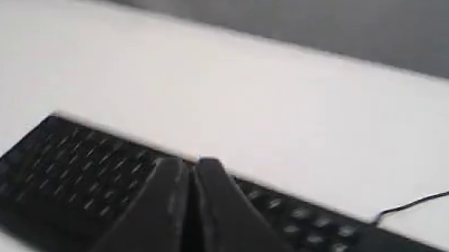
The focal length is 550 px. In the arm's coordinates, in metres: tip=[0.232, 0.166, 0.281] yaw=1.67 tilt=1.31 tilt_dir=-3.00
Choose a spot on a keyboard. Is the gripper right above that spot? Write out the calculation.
Keyboard: pixel (66, 173)
Going straight down, the gripper lands: below the picture
Gap right in the picture ≈ -0.149 m
Gap up in the picture ≈ 0.308 m
Picture right, in the arm's axes = (cos(yaw), sin(yaw)) = (cos(1.67), sin(1.67)) = (-0.099, 0.995)
Picture up, in the arm's axes = (-sin(yaw), cos(yaw)) = (-0.995, -0.099)
Move = gap right × picture right + gap up × picture up = -0.149 × (-0.099, 0.995) + 0.308 × (-0.995, -0.099) = (-0.292, -0.179) m
Goal = tip + move = (0.232, 0.166) + (-0.292, -0.179) = (-0.060, -0.013) m
Distance to move = √((-0.292)² + (-0.179)²) = 0.342 m
Lined up (within 0.02 m)? 0.342 ≥ 0.02, so no
